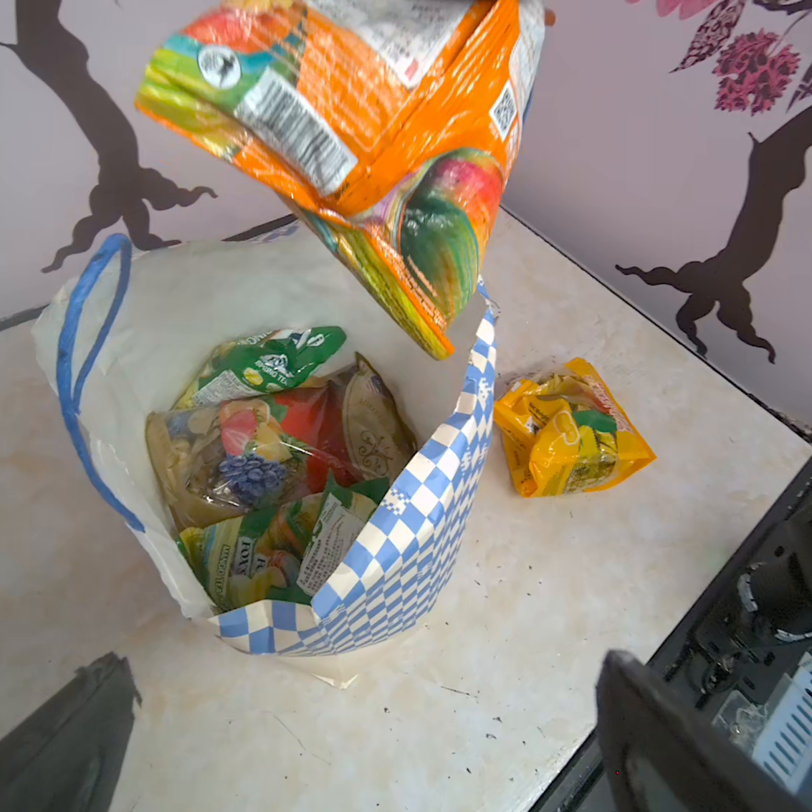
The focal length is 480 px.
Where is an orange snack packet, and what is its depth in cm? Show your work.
Location: (357, 150)
Edges: (144, 77), (506, 184)
Size in the image = sqrt((506 - 144)^2 + (184 - 77)^2) = 377 px
Actual size: about 11.7 cm
Distance from the camera = focal length * actual size / size in the image = 480 * 11.7 / 377 = 14.9 cm
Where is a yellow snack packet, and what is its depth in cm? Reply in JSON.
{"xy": [567, 431], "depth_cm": 48.0}
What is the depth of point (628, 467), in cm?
51.4
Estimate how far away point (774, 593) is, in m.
0.449
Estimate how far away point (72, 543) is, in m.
0.464
